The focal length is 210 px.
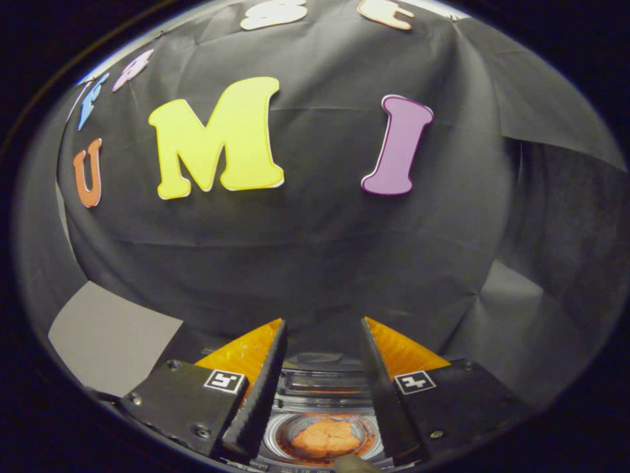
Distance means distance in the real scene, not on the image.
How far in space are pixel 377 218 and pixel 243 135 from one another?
1.288ft

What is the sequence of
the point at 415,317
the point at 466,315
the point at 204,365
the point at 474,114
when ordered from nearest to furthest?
1. the point at 204,365
2. the point at 474,114
3. the point at 466,315
4. the point at 415,317

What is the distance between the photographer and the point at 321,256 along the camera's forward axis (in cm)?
57.2

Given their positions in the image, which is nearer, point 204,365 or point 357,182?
point 204,365

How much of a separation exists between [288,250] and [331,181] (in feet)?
0.772

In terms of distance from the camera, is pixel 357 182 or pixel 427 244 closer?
pixel 357 182

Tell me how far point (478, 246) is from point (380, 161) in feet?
1.268

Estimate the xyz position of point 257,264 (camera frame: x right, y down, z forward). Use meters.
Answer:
(-0.164, 0.090, 0.584)

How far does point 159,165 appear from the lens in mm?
419

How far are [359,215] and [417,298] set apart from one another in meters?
0.394

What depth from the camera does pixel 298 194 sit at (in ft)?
1.560

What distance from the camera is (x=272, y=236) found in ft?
1.751

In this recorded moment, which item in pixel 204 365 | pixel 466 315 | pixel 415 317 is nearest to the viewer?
pixel 204 365

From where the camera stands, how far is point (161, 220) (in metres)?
0.509

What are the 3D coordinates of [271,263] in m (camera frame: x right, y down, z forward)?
(-0.123, 0.087, 0.583)

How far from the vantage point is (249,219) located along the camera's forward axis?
506 millimetres

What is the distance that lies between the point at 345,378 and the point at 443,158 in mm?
551

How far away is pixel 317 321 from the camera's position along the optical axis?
72.8 centimetres

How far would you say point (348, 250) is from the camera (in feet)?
1.858

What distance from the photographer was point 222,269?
0.594 m

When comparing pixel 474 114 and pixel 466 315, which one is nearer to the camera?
pixel 474 114

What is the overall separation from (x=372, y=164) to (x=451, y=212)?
0.261 meters

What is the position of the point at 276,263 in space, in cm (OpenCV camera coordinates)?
(-10.8, 8.7, 58.2)
